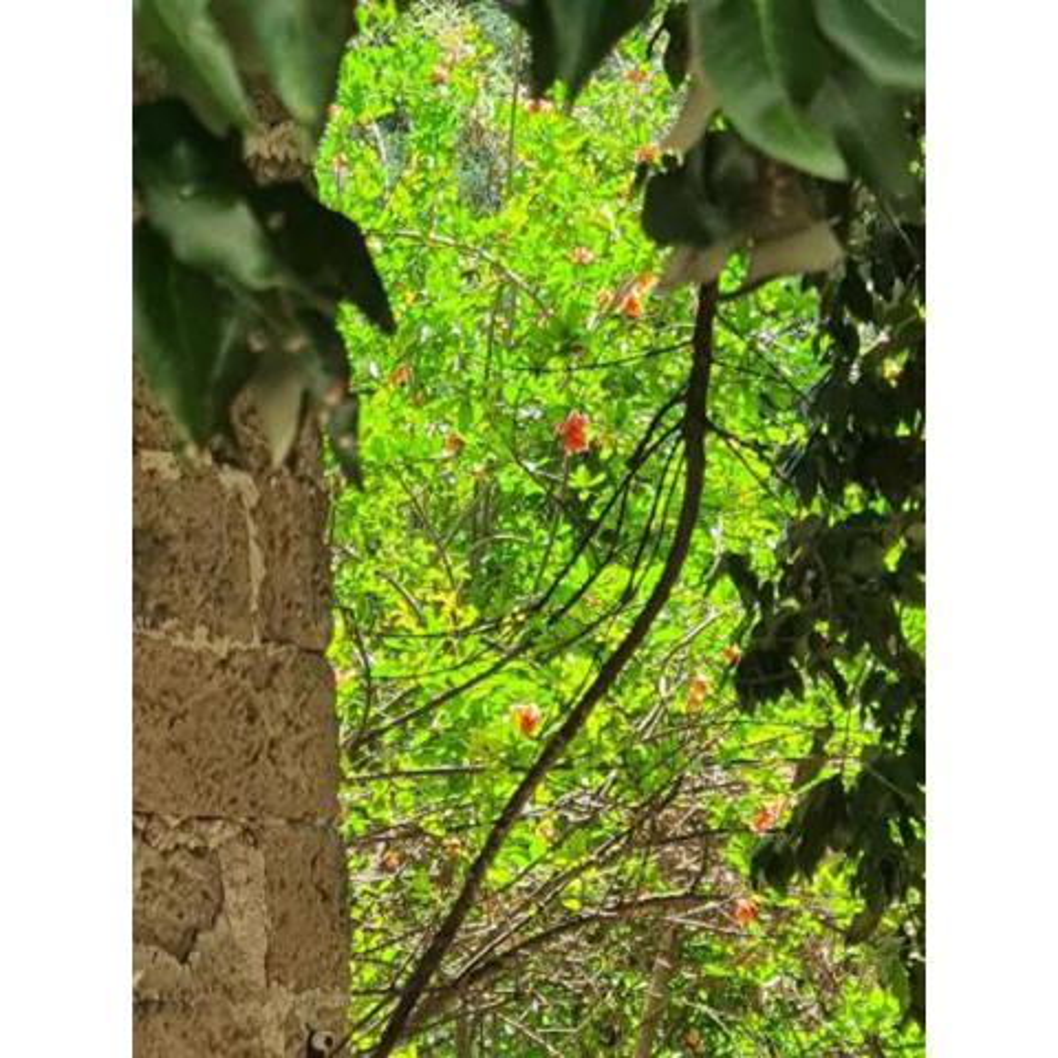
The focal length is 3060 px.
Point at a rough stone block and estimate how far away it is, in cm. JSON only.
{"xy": [232, 732], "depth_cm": 433.4}
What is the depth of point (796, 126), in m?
3.04
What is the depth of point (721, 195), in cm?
347.5
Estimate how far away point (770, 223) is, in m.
3.48
